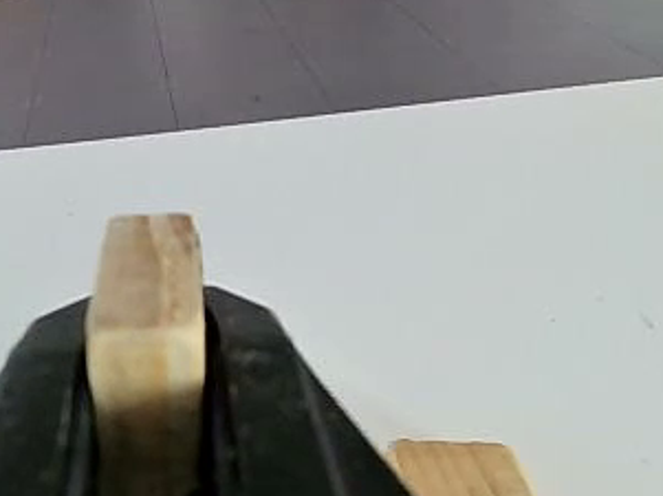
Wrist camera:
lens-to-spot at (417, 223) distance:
32.1 centimeters.
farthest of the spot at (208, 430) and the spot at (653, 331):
The spot at (653, 331).
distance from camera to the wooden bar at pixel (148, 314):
6.9 centimeters.
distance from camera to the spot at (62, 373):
6.5 centimeters.
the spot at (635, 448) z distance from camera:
23.2 centimeters.
